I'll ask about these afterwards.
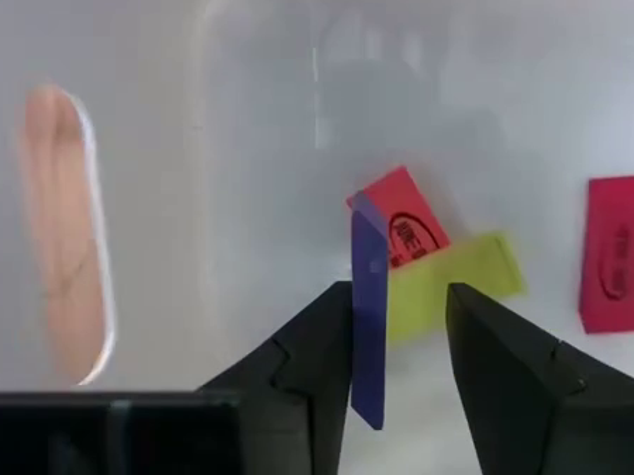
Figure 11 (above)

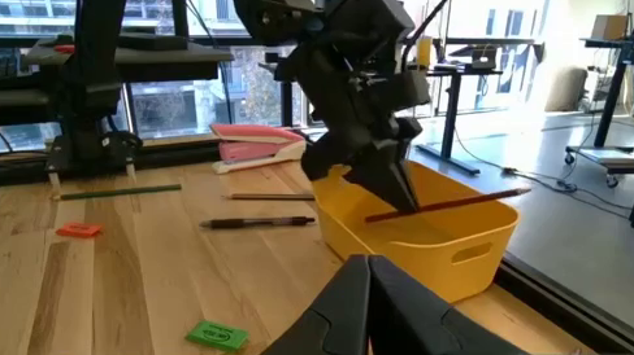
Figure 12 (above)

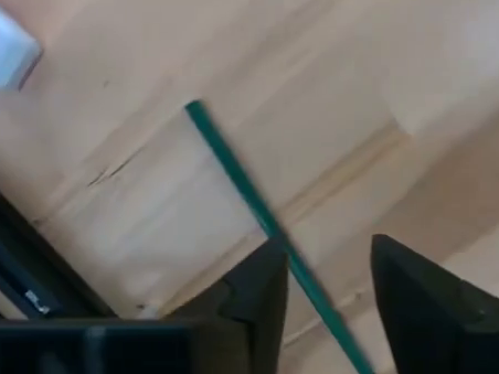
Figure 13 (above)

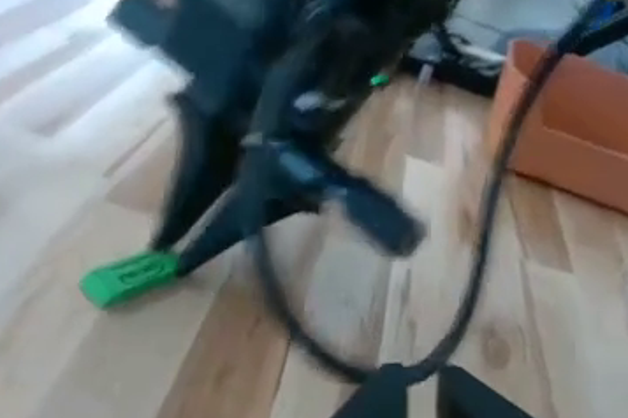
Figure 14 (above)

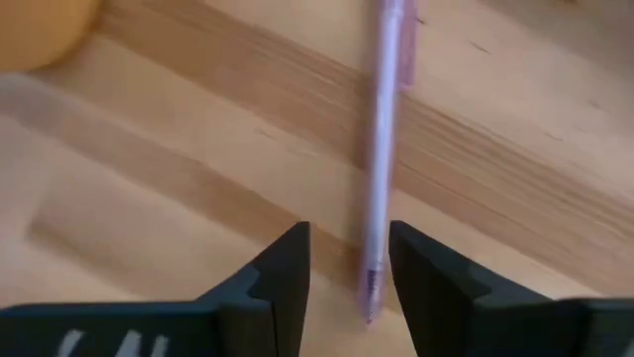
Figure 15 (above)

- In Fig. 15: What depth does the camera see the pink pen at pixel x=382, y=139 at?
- 0.12 meters
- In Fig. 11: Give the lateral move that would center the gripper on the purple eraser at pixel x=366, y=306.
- left: 0.01 meters
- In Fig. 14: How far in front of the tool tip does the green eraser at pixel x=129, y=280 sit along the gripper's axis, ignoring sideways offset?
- 0.16 meters
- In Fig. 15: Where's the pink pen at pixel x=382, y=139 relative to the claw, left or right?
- right
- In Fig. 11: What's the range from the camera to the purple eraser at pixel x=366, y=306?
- 0.10 meters
